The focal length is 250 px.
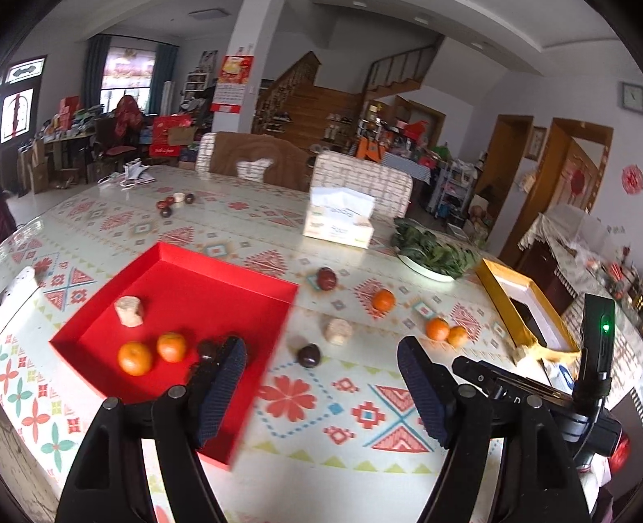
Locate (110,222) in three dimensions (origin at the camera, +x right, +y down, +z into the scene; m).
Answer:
(-0.462, -0.092, 0.404)

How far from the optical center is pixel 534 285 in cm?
56.0

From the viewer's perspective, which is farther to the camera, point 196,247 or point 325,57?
point 325,57

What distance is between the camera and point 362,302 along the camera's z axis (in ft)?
1.264

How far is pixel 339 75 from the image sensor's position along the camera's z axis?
3993 mm

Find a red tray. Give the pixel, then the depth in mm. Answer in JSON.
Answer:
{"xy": [224, 274], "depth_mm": 337}

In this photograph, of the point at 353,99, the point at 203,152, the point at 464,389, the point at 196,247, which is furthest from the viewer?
the point at 353,99

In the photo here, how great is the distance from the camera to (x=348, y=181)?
98.2cm

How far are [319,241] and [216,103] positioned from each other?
2.574 metres

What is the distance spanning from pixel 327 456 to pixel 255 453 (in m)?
0.066

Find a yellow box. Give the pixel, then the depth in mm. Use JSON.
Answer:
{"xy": [524, 307], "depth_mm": 476}

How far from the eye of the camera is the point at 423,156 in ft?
8.646

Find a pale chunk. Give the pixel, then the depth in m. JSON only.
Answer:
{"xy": [128, 311], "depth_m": 0.225}

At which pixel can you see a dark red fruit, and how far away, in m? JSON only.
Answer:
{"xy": [327, 278], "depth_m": 0.373}

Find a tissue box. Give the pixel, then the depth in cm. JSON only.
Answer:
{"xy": [338, 223], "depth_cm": 50.4}

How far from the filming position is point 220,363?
0.307 feet

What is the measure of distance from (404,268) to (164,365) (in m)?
0.465

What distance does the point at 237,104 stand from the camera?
2.155 metres

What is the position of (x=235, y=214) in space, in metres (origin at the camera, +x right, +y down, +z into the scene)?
(-0.195, -0.106, 0.542)

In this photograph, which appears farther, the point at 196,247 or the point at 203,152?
the point at 203,152

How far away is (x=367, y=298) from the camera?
0.397 meters

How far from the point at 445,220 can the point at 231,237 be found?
3.880 meters

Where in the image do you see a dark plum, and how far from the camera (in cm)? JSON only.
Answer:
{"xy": [308, 354], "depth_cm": 25.5}
